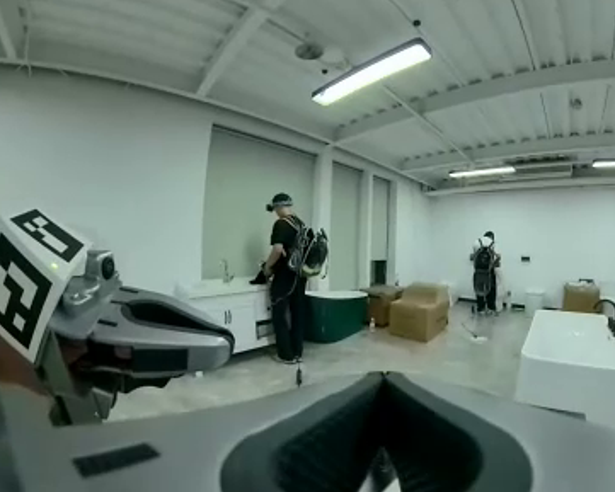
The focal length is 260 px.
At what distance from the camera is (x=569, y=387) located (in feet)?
2.90

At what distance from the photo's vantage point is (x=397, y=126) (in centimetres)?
335.6

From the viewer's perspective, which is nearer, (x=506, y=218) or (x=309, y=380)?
(x=309, y=380)

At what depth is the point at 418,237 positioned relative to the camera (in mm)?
5253

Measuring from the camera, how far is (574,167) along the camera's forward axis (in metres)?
2.95

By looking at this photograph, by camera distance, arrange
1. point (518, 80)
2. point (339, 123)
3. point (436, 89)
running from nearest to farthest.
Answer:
point (518, 80) → point (436, 89) → point (339, 123)

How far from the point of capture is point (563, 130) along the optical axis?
7.331 feet

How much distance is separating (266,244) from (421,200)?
141.03 inches

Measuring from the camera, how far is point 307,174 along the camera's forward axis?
13.060 ft

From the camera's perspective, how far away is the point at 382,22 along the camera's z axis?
1593mm

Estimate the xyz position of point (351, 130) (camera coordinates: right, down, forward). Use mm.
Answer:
(568, -1653, 3461)

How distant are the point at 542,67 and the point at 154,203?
4.08 metres

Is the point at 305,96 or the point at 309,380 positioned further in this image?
the point at 305,96

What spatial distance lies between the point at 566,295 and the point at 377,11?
16.793ft

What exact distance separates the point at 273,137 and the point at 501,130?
3.24m

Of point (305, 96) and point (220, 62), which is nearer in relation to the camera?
point (220, 62)

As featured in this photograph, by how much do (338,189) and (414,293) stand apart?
7.053 feet

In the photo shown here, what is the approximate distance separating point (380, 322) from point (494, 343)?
5.686 feet

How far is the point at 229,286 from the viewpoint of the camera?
9.196 feet

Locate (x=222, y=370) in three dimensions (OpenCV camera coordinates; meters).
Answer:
(-0.921, 1.253, 2.573)

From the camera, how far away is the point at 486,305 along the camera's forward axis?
4037mm

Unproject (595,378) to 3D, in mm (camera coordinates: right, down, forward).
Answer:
(1565, 797, 766)

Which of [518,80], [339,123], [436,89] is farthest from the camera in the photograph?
[339,123]
